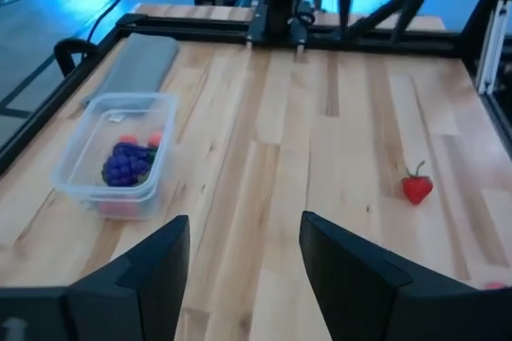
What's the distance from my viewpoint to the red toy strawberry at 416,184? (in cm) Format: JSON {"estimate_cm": 38.0}
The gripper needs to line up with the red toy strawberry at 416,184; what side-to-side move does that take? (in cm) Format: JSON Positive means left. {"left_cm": -24.1}
